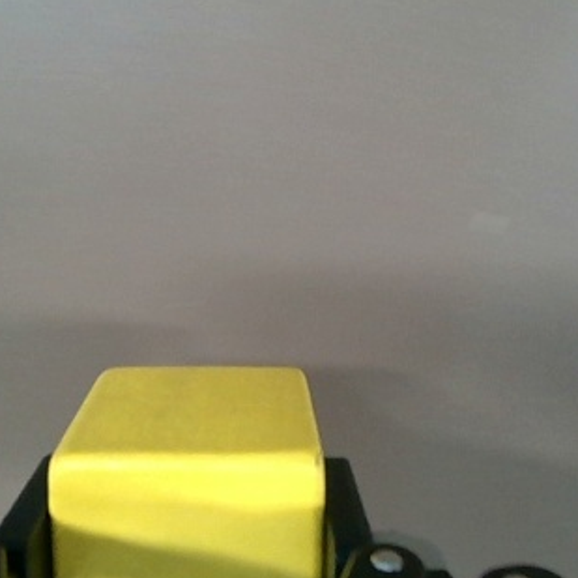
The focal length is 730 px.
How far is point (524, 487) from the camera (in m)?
0.233
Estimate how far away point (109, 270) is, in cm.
23.2
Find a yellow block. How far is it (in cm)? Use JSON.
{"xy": [187, 483], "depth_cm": 13.5}
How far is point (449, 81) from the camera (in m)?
0.217
